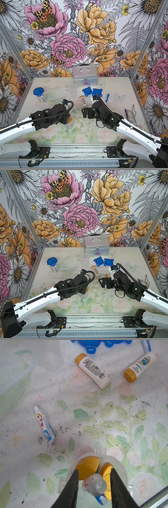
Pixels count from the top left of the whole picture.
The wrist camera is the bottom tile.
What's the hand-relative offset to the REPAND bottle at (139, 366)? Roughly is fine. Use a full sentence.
To bring the fingertips to the REPAND bottle at (139, 366), the gripper must move 14 centimeters right, 10 centimeters up and 27 centimeters forward.
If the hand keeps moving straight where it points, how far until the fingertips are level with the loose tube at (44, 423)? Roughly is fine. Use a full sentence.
The loose tube at (44, 423) lies ahead of the gripper tips, along the gripper axis, by 15 centimeters.
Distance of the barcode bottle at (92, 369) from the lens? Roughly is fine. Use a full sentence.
Seen from the camera, the barcode bottle at (92, 369) lies at a depth of 27 centimeters.
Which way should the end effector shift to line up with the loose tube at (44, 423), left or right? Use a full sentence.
Measured against the claw, the loose tube at (44, 423) lies left.
